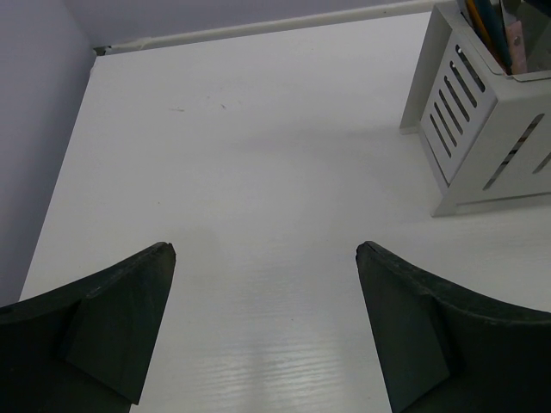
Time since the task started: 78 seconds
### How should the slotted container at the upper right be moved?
Keep it upright and lift it gently so that the things inside don't spill out.

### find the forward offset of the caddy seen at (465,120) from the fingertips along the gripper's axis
~4.4 inches

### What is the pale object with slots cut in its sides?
It is an open-topped container, like a desk caddy, with some items inside.

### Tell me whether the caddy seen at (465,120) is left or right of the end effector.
Right

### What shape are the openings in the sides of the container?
Long, narrow slots

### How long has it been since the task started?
It has been 78 seconds since the task started.

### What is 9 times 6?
9 times 6 is 54.

